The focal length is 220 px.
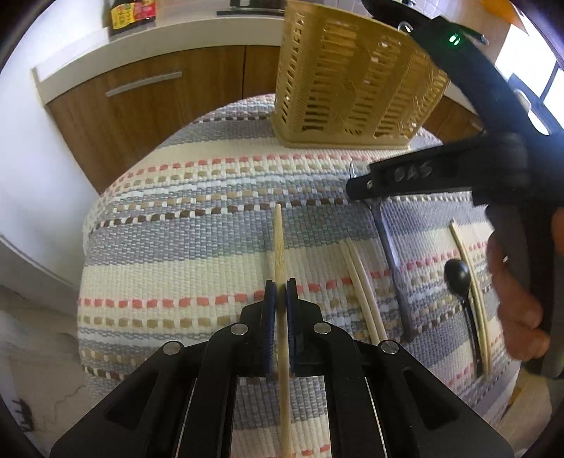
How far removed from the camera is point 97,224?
143 millimetres

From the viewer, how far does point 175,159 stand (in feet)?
0.60

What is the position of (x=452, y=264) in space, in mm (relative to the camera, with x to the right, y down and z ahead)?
(172, 31, 168)

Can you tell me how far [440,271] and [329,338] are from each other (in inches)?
6.50

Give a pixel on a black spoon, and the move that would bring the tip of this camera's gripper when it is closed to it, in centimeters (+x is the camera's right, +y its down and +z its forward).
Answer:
[457, 278], offset (17.3, 0.9, 2.7)

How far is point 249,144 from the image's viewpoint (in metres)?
0.20

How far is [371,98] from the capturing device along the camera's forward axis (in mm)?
160

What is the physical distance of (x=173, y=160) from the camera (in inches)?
7.17

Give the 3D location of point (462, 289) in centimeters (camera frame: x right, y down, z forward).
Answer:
(17.9, 5.5, 15.4)

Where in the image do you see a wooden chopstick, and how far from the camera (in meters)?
(278, 243), 0.150 meters

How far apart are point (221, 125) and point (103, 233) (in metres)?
0.17

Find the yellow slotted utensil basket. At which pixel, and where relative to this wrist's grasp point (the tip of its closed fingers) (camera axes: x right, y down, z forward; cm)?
[352,88], offset (6.1, -16.0, 1.9)

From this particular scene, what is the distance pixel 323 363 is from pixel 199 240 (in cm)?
12.1

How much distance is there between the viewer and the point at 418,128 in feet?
0.69

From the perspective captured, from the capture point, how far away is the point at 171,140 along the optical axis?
0.639 feet

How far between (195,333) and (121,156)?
437 millimetres

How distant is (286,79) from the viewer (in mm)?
158

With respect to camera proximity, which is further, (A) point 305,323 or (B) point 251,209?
(B) point 251,209

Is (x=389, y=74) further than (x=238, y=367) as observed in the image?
Yes

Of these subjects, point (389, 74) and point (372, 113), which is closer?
point (389, 74)
